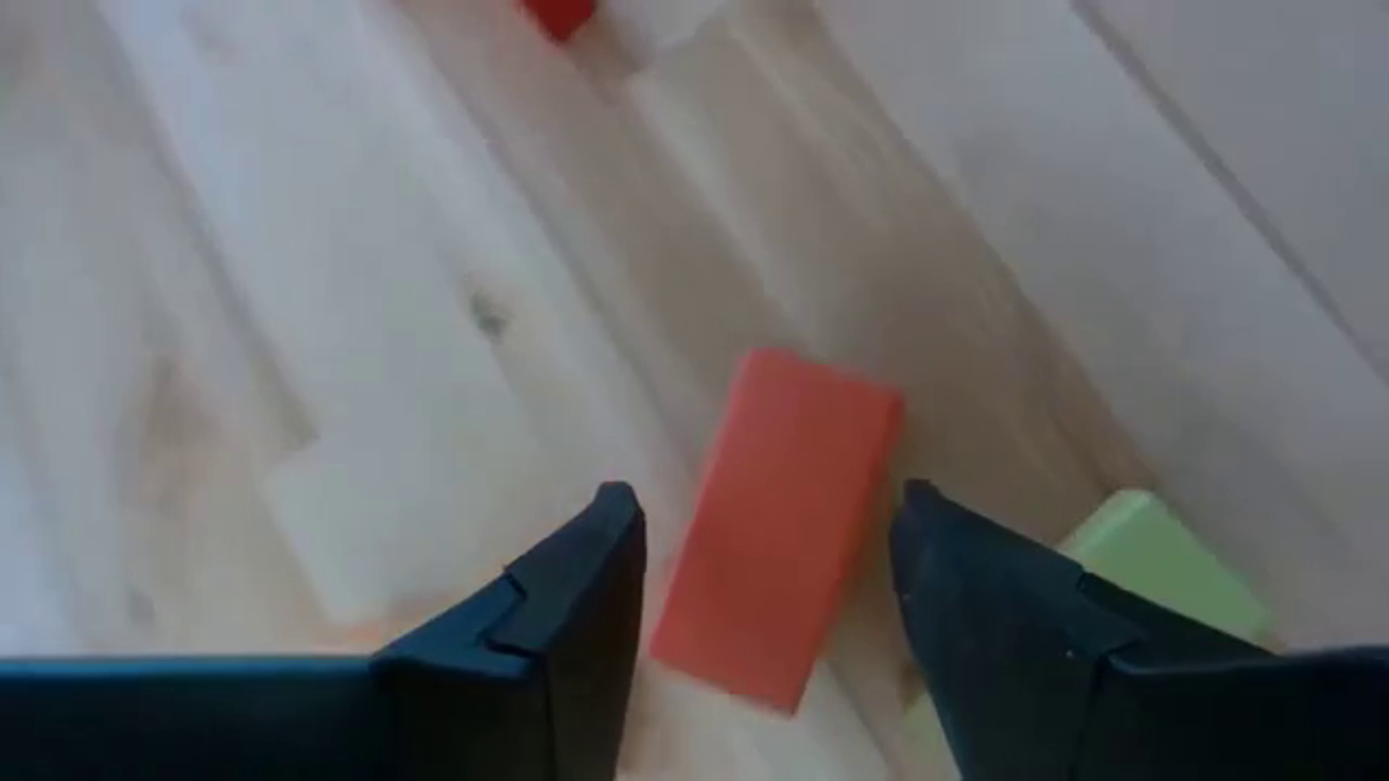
If the red-orange block seen at 775,528 stays put, which way does the green block seen at 1149,575 go to reach it, right or left?
Left
Do you think the red-orange block seen at 775,528 is too wide for the gripper fingers if they open to 60 mm?
Nope
